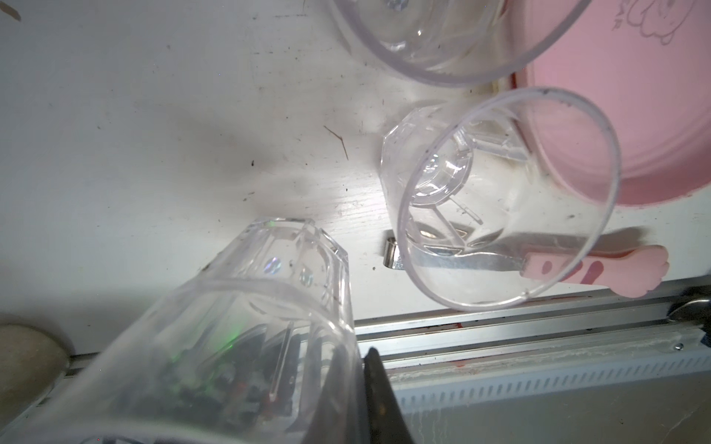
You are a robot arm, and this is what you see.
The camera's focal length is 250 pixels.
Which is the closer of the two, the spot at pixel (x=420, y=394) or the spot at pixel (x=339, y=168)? the spot at pixel (x=339, y=168)
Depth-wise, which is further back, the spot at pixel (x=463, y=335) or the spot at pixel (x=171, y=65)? the spot at pixel (x=463, y=335)
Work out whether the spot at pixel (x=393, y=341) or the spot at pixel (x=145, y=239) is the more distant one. the spot at pixel (x=393, y=341)
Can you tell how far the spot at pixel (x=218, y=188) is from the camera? 6.6 in
